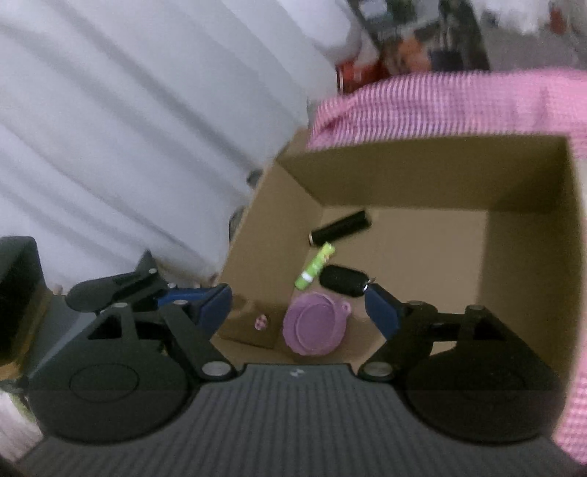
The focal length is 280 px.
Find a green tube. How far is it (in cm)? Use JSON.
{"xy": [312, 270], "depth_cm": 33.8}
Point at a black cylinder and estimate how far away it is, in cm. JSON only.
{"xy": [355, 222], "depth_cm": 32.7}
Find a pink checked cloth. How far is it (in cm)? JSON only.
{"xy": [410, 106], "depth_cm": 36.6}
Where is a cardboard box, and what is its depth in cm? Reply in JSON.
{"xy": [476, 219], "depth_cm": 25.3}
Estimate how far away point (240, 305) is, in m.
0.29
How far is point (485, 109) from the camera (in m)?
0.29
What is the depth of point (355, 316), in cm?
29.2
